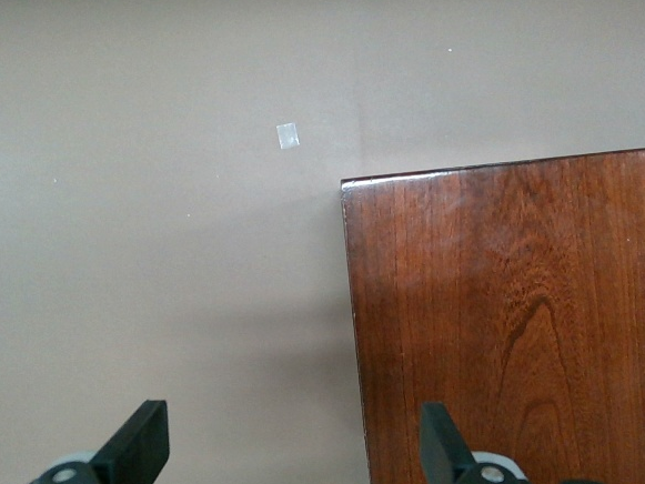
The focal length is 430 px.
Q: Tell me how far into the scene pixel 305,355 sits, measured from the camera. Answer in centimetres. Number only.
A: 57.8
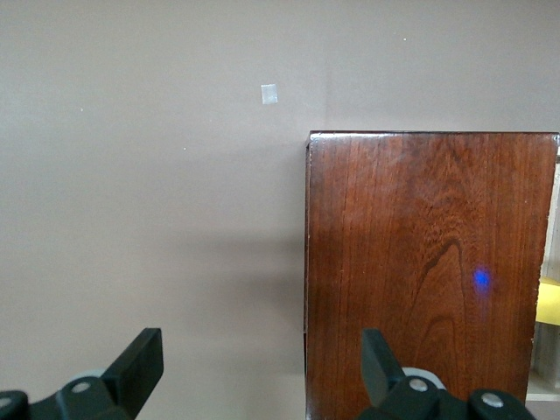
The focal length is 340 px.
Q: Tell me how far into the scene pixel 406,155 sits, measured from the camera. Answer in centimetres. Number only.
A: 35.3
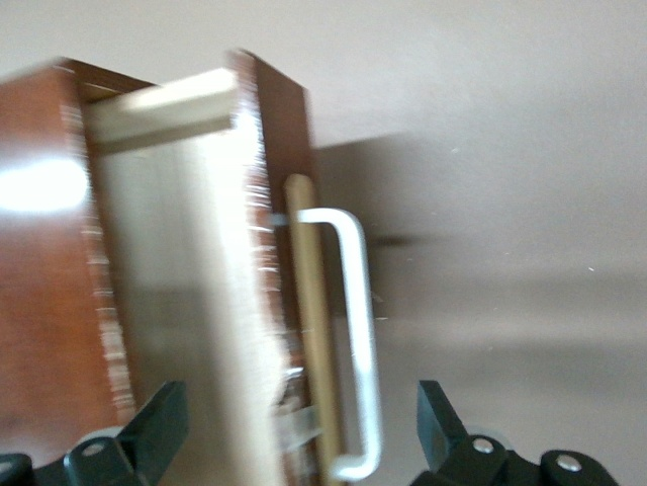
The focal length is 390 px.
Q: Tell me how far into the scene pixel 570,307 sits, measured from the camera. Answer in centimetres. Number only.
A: 31.8
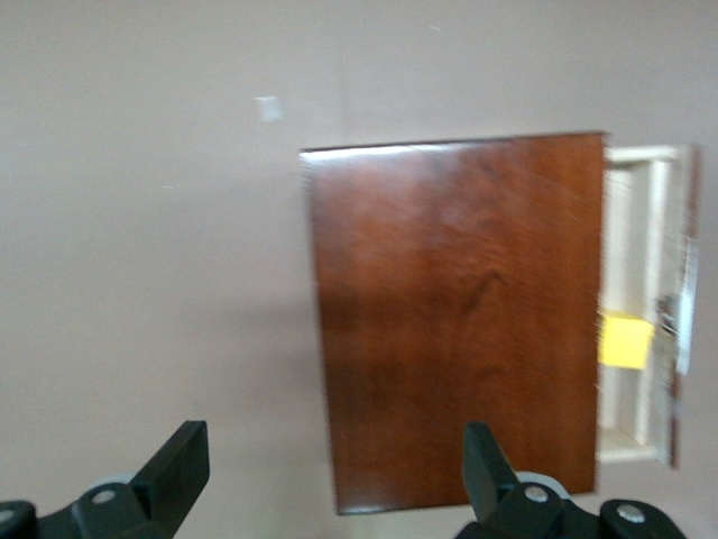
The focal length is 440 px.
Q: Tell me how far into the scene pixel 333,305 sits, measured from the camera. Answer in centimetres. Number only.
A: 38.0
